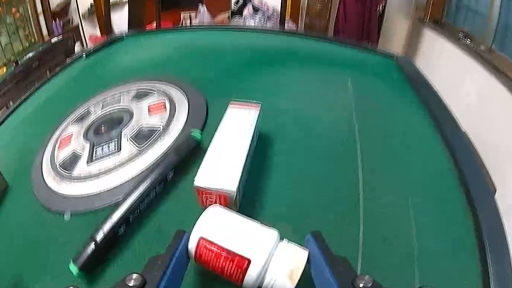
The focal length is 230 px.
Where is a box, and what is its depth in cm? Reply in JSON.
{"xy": [222, 172], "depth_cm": 14.6}
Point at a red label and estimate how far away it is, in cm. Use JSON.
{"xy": [226, 263], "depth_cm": 10.5}
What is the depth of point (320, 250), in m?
0.099
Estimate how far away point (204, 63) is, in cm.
33.4
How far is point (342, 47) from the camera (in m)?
0.420
